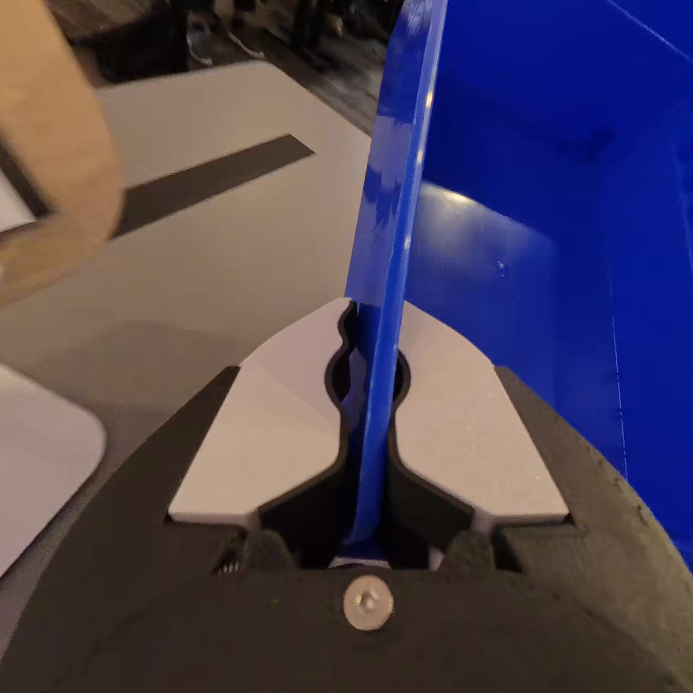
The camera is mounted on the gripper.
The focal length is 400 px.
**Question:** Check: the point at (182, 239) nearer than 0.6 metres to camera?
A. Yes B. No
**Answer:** A

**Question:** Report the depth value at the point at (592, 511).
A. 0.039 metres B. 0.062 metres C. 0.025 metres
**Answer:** B

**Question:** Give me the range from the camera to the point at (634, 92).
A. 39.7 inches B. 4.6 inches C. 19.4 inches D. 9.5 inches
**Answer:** D

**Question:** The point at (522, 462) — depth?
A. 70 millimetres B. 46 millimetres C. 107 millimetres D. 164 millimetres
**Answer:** A

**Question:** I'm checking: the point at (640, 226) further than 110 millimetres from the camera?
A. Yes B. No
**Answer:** A

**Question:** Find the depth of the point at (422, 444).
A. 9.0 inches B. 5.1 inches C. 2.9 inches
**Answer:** C

